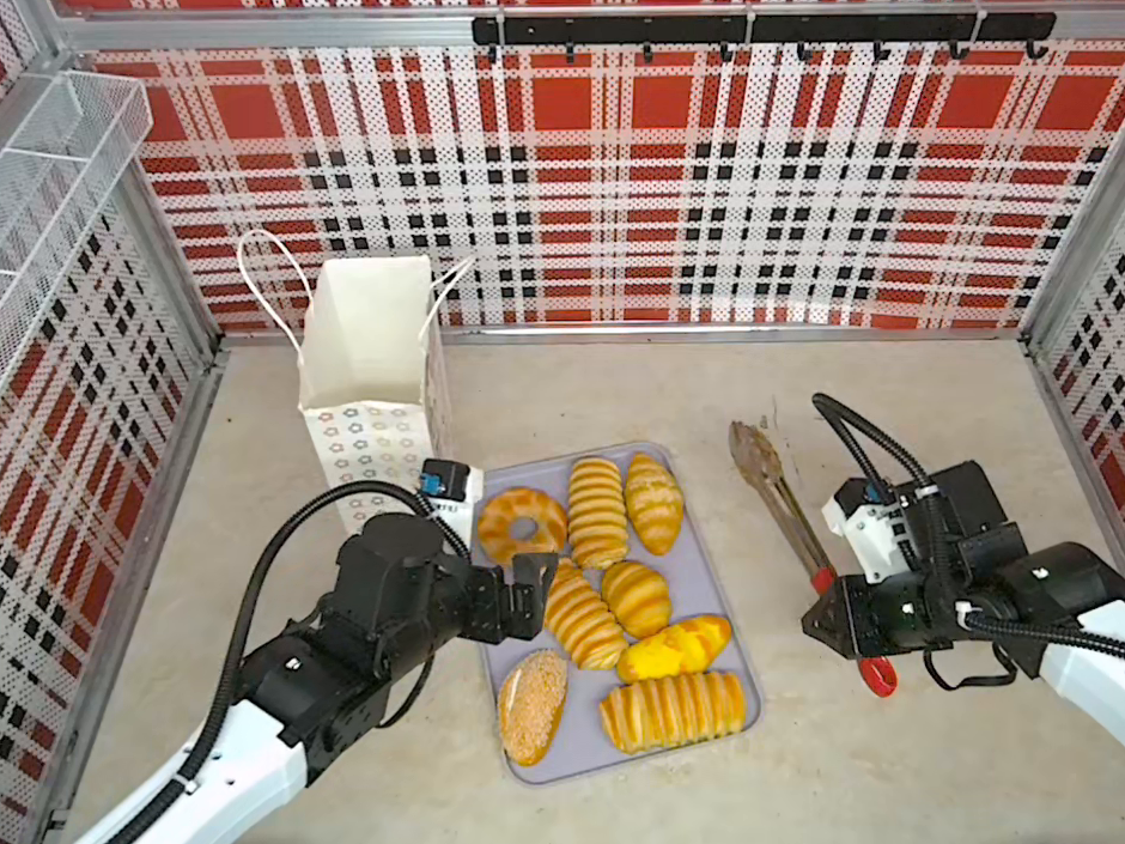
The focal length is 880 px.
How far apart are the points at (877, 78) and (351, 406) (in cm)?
68.5
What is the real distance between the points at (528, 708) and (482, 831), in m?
0.12
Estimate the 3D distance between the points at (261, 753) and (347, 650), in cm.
9.2
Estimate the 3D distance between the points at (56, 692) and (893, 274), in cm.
113.7
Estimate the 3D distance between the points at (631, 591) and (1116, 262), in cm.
74.5
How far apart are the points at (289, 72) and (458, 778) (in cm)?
77.1
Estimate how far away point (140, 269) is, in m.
1.11
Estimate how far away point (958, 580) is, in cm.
63.8
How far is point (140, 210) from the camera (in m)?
1.07
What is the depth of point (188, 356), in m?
1.25
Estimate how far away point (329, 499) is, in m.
0.69
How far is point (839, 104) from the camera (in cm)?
101.4
